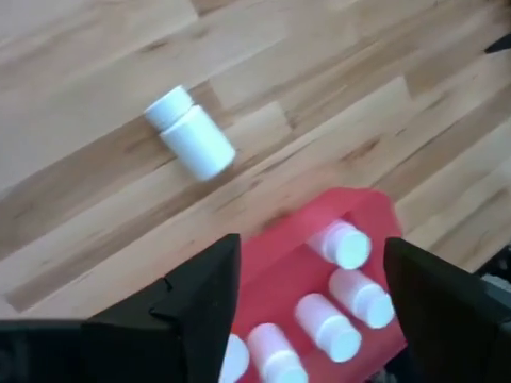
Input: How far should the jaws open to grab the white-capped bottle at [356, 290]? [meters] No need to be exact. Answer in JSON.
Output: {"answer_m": 0.04}
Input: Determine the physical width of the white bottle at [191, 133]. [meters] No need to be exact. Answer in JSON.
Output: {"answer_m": 0.04}
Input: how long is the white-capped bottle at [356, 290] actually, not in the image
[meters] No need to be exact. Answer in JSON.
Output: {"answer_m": 0.08}
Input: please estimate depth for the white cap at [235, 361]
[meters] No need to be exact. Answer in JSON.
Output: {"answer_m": 0.29}
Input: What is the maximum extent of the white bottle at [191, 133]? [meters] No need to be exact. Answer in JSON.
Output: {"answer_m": 0.07}
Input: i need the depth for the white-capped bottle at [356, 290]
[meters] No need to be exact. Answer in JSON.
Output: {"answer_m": 0.36}
